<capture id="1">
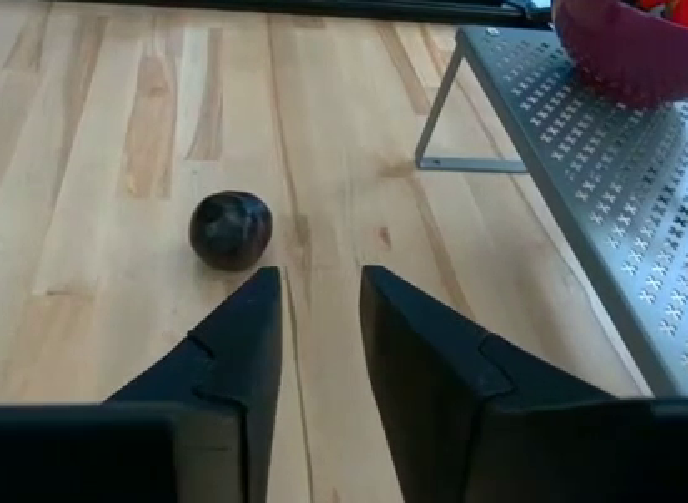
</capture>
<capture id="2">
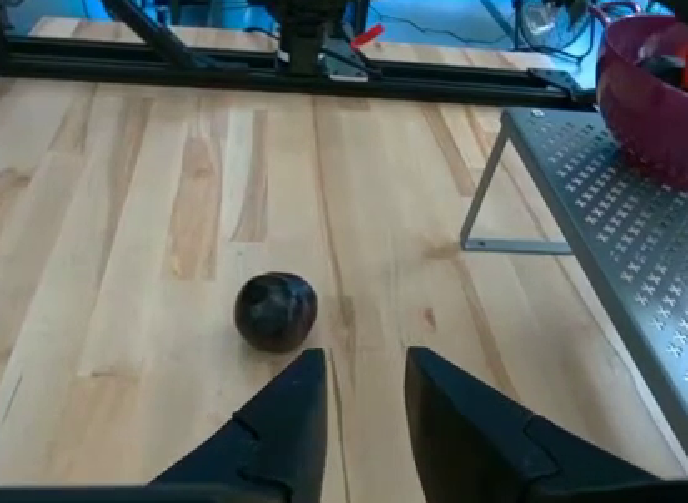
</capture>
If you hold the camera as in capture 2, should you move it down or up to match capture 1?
down
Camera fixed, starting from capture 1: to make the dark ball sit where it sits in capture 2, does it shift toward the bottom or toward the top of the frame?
toward the bottom
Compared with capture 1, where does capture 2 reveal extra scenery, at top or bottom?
top
